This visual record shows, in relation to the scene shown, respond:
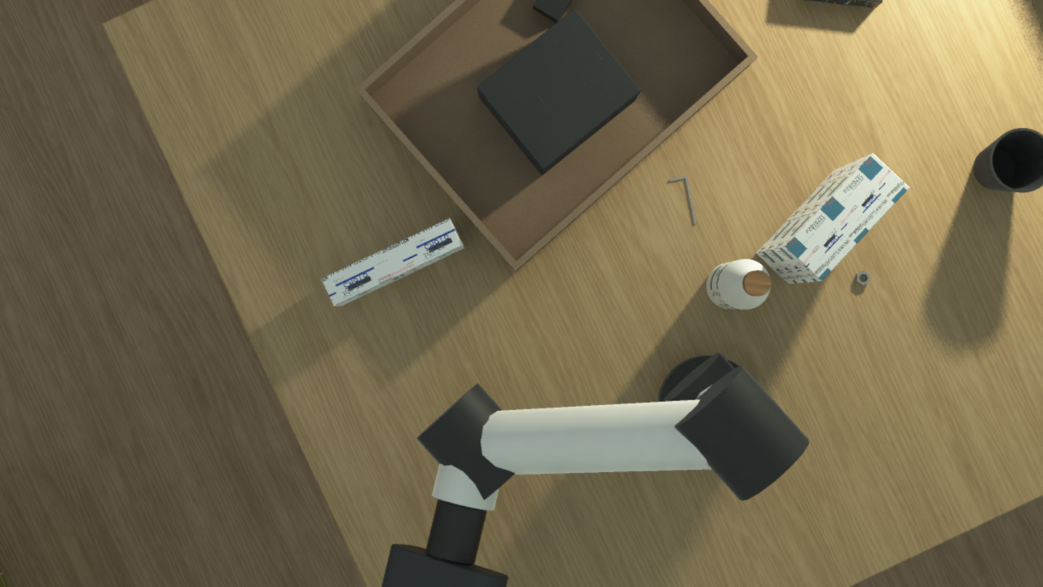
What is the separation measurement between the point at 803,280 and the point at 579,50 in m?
0.389

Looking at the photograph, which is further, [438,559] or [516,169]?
[516,169]

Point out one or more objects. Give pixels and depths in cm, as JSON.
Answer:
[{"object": "bottle", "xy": [738, 284], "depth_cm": 177.1}]

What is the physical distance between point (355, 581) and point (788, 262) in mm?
1179

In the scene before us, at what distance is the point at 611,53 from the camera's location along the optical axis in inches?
77.10

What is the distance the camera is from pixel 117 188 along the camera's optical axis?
2.673m

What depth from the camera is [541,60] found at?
1863 millimetres

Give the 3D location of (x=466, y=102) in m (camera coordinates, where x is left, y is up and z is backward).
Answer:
(0.071, 0.245, -1.958)

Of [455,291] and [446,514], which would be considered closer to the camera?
[446,514]

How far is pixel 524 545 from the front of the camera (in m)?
1.956

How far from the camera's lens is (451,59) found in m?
1.958

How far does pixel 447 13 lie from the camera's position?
1.887 m

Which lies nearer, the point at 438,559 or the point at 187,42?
the point at 438,559

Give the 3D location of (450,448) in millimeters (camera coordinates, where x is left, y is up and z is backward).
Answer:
(81, -176, -1733)

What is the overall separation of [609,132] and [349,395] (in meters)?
0.475

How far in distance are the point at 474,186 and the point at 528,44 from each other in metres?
0.195

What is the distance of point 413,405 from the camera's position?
1.957 m

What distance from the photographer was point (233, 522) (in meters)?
2.668
